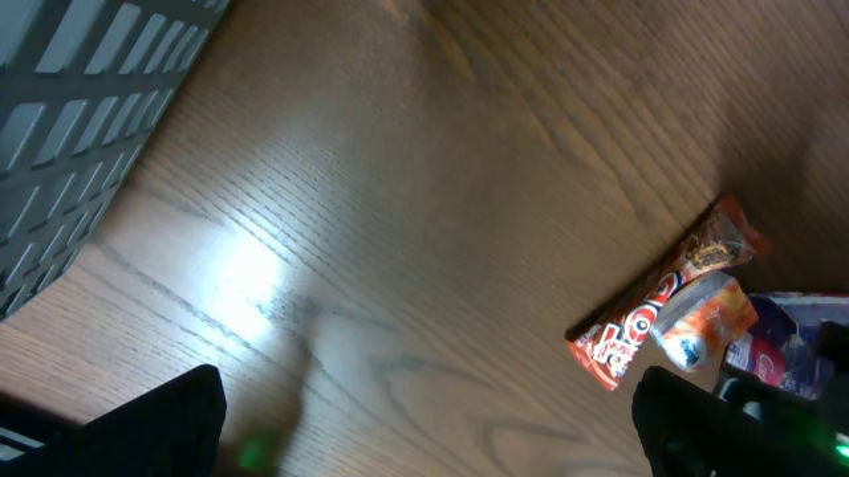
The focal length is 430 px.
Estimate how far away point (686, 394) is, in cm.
7.7
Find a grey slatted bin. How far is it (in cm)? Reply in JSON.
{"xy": [98, 54], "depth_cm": 15.0}
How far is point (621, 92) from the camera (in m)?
0.307
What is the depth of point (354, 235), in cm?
31.3
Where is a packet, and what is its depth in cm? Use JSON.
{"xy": [720, 243], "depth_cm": 32.1}
